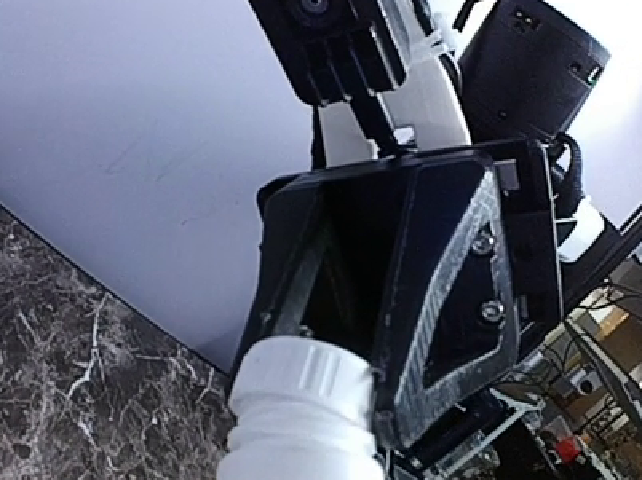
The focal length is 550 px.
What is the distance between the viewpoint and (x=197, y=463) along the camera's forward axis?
0.52 metres

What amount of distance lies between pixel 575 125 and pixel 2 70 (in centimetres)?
76.5

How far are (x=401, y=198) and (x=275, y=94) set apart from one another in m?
0.52

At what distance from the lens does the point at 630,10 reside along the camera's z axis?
0.64 metres

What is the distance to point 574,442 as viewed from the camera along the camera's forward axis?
343.2 centimetres

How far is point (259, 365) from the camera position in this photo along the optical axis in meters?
0.10

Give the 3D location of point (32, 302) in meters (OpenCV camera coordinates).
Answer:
(-0.297, 0.063, 0.509)

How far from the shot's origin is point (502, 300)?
0.503 feet

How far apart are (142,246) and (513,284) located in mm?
613

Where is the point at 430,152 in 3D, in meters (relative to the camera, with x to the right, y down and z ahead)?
(0.036, -0.029, 0.176)

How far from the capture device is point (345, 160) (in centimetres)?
19.3

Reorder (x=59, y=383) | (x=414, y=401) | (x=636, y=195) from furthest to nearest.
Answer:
(x=636, y=195) > (x=59, y=383) > (x=414, y=401)

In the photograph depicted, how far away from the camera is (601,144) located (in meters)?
0.71

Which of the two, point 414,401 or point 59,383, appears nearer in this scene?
point 414,401

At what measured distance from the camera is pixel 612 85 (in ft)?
2.22

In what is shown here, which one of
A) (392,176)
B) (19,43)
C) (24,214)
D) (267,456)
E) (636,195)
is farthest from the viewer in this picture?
(636,195)

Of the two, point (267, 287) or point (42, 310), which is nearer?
point (267, 287)

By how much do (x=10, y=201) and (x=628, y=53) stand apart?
0.88 meters

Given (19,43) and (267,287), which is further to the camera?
(19,43)

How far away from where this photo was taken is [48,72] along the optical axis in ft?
1.98

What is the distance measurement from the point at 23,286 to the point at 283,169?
0.34 metres

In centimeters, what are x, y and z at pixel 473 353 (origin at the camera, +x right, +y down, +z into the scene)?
(4.4, 3.2, 15.1)

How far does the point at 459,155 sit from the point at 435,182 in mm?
19
